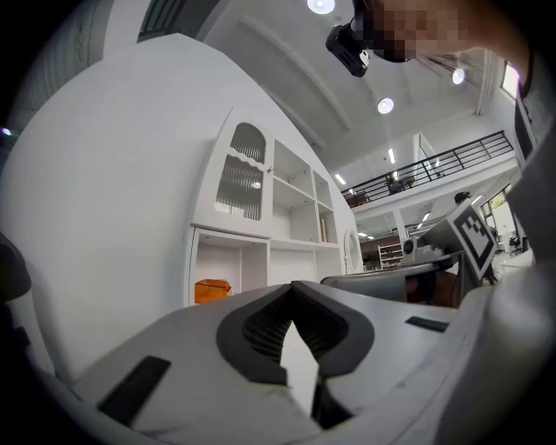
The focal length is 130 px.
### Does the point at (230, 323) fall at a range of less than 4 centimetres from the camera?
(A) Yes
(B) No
B

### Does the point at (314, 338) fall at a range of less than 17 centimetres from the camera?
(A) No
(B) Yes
B

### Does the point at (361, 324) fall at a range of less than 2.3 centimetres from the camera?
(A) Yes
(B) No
B

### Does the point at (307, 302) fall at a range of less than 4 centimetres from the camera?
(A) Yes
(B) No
B

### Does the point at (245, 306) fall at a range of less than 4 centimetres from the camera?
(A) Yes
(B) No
B

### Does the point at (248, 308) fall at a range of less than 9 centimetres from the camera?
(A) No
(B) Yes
B

